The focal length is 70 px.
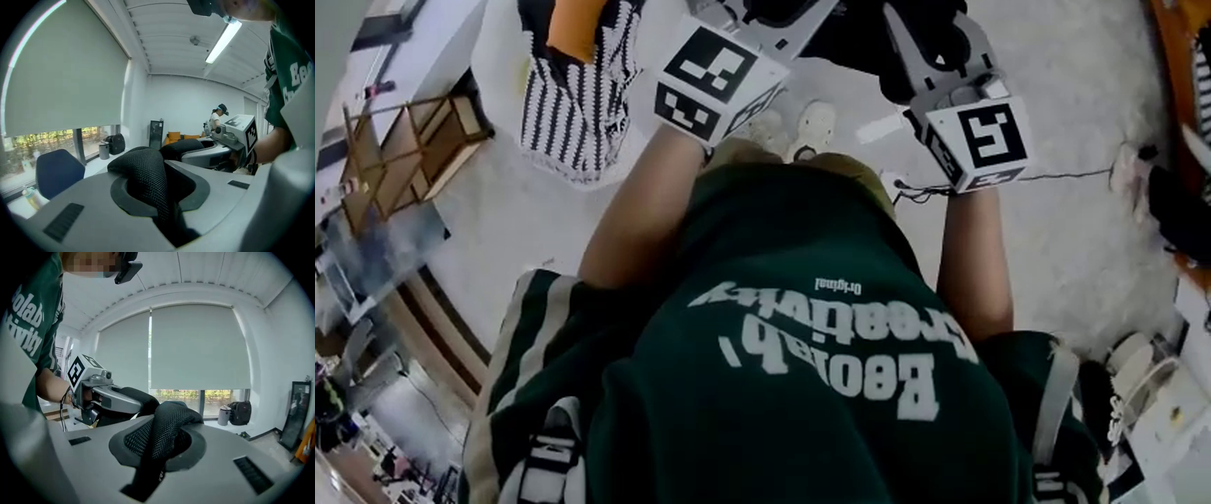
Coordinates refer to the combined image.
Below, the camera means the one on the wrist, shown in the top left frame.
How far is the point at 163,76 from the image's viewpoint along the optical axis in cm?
281.6

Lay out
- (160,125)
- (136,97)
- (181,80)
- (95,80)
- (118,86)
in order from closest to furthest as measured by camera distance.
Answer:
(95,80) → (118,86) → (136,97) → (160,125) → (181,80)

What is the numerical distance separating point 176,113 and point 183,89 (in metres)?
1.059

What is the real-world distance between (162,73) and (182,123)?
2126 mm

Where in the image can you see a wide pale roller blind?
(64, 74)

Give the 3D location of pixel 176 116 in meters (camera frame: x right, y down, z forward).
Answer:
(0.674, -0.253, 2.819)

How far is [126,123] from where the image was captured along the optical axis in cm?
173.9

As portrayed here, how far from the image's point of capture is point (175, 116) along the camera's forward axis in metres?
2.824

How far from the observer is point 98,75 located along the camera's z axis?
0.870 meters

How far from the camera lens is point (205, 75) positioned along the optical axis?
7.423ft

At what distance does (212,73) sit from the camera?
2.389 metres

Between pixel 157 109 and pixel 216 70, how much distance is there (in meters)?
2.848

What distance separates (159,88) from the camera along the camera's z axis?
284.3 cm

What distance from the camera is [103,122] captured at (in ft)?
3.796

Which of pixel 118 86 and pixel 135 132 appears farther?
pixel 135 132

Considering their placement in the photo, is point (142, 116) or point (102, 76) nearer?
point (102, 76)

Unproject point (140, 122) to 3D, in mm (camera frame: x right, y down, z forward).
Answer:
(-629, -21, 2542)

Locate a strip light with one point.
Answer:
(224, 42)

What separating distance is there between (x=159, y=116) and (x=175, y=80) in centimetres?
166.6
